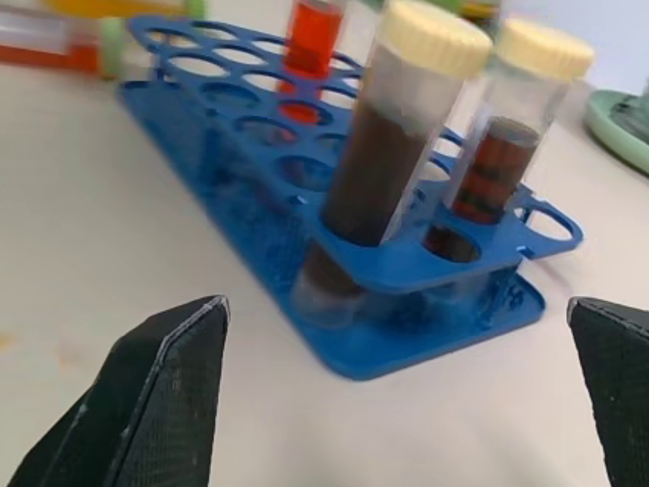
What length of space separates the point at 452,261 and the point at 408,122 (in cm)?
5.7

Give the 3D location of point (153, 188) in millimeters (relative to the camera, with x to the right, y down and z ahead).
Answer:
(-79, -25, 285)

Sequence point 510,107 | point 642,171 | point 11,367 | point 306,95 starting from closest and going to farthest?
point 11,367 → point 510,107 → point 306,95 → point 642,171

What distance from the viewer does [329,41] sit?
0.33m

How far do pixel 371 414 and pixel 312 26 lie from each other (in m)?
0.21

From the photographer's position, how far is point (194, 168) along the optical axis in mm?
291

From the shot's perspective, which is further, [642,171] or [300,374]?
[642,171]

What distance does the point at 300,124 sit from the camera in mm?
277

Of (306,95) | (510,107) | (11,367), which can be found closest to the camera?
(11,367)

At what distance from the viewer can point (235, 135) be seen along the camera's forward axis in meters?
0.25

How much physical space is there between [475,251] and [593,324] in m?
0.14

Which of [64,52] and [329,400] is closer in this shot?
[329,400]

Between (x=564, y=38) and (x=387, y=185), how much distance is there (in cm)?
8.6

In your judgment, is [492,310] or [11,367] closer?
[11,367]

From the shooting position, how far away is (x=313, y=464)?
0.595 feet

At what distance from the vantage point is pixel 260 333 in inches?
8.87

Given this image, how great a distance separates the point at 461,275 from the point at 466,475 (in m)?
0.07

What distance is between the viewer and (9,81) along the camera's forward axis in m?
0.33

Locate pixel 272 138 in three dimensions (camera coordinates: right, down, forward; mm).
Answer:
(-22, -45, 262)

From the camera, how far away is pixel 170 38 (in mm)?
344

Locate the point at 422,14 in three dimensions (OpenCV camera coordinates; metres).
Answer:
(0.028, -0.066, 0.177)

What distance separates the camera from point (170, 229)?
26.3 cm

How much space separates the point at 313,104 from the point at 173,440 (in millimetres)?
252
